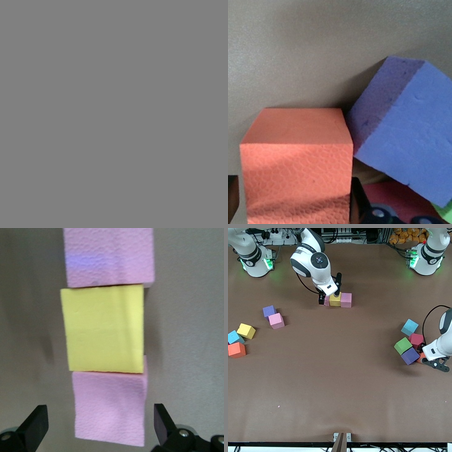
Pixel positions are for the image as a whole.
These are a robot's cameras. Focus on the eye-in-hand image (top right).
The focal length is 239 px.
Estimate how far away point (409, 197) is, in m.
0.176
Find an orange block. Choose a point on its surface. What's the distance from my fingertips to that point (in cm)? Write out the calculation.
Where the fingertips would meet: pixel (292, 193), depth ≈ 16.4 cm
Orange block: pixel (296, 171), depth ≈ 12.6 cm
Ahead = object depth − fingertip depth = 12.6 − 16.4 = -3.8 cm
Right of the fingertips ≈ 0.5 cm
Down from the fingertips ≈ -2.6 cm
Straight-line distance = √(ahead² + right² + down²) = √((-3.8)² + 0.5² + (-2.6)²) = 4.6 cm
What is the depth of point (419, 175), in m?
0.129
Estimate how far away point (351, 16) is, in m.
0.165
